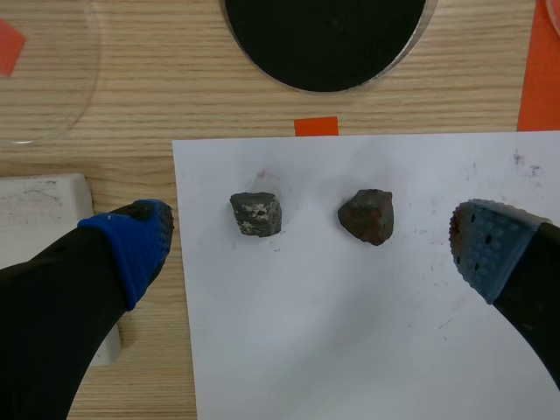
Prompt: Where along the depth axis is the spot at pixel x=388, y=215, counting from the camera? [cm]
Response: 15 cm

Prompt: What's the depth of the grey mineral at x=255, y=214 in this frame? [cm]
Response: 15 cm

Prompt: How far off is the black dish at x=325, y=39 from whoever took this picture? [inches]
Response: 6 in

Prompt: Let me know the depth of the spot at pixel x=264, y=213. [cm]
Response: 15 cm

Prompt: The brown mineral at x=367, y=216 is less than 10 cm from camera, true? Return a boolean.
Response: False

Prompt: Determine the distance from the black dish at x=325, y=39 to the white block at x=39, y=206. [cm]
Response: 15 cm

